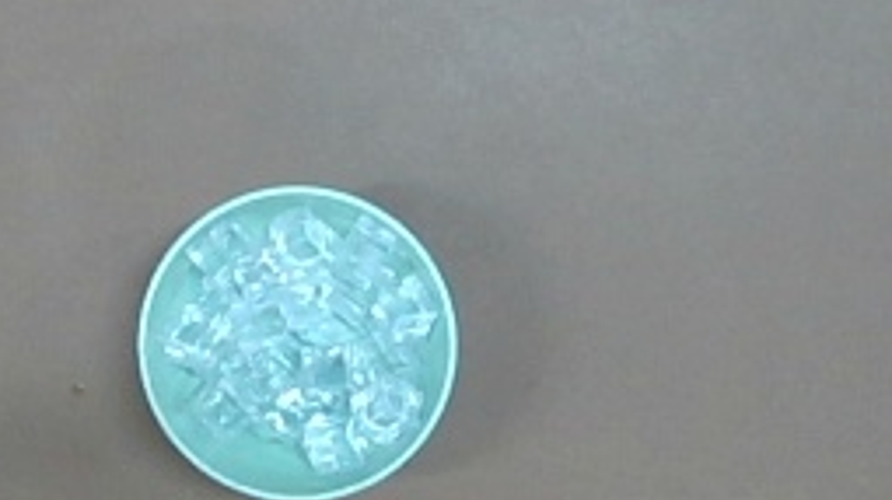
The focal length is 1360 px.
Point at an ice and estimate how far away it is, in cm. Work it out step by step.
Pixel: (299, 344)
Endpoints: (186, 297), (417, 368)
Size in the image = sqrt((417 - 186)^2 + (368 - 297)^2) = 242 px
Physical size: about 10.5 cm
Distance from the camera = focal length * physical size / size in the image = 1360 * 10.5 / 242 = 59.0 cm
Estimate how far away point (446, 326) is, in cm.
58.1
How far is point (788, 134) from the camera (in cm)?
60.3
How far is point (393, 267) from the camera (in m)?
0.584
